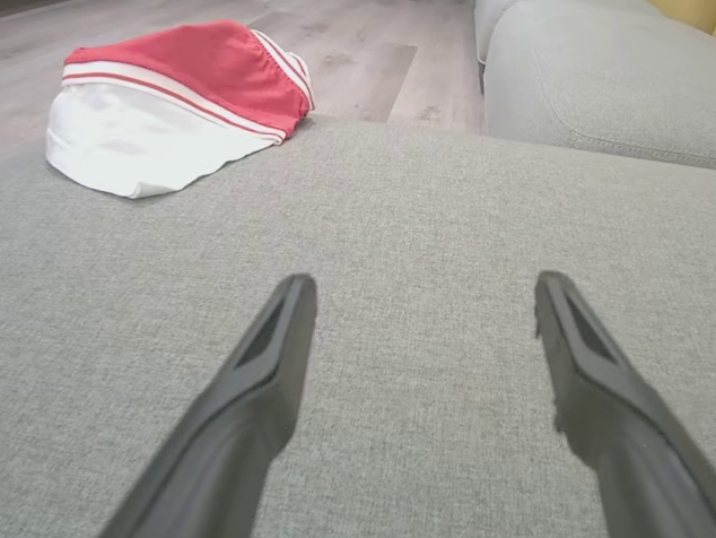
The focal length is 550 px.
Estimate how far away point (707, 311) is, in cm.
28.5
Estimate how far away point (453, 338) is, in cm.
25.1
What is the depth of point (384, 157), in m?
0.411
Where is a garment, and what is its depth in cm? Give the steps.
Pixel: (189, 95)
Opposite edges: (47, 137), (308, 79)
Size in pixels = √((308 - 47)² + (137 - 79)²) = 267 px
Real size ≈ 19.6 cm
Depth = focal length × real size / size in pixels = 550 × 19.6 / 267 = 40.4 cm
